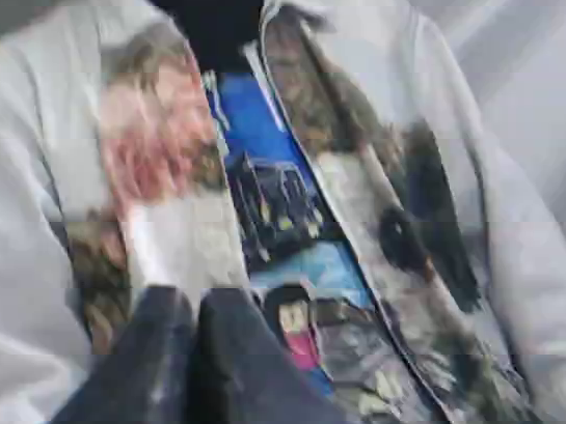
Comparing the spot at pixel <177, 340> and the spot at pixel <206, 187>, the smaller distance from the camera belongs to the spot at pixel <177, 340>.
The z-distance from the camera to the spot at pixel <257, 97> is 0.73 m.
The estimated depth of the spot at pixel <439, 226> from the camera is 0.74 m.
